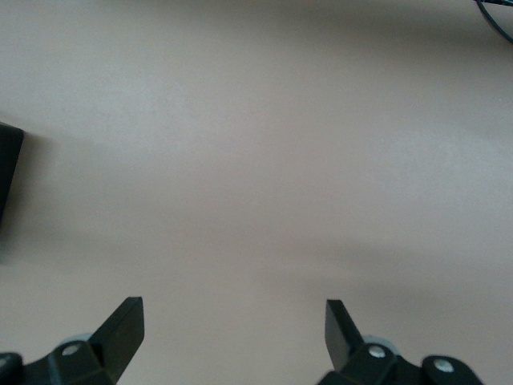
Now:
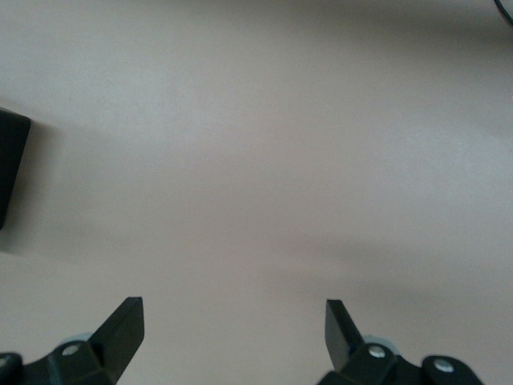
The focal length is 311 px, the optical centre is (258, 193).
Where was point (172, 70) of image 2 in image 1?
[163, 79]
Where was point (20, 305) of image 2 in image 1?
[16, 316]
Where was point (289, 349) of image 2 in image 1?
[285, 354]
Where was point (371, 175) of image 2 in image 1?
[362, 179]
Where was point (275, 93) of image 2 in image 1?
[265, 100]
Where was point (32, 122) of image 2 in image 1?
[25, 133]
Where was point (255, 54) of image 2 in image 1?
[244, 62]
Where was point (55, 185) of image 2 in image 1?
[49, 195]
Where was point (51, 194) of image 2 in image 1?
[45, 204]
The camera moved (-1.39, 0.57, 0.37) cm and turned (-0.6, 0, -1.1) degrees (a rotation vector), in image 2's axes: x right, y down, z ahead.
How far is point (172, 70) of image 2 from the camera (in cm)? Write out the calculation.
Match in image 1: (163, 79)
Lens distortion: small
Corrected for the turn = (163, 79) rotated by (0.6, 0, 1.1) degrees = (165, 73)
Shift in x = 165 − 172 = -7 px, too small to triangulate
Depth by eye ≈ 53.7 cm
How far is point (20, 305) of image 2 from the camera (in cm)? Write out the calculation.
Match in image 1: (16, 316)
Lens distortion: small
Corrected for the turn = (16, 316) rotated by (0.6, 0, 1.1) degrees = (15, 308)
Shift in x = 15 − 20 = -5 px, too small to triangulate
Depth by eye ≈ 57.3 cm
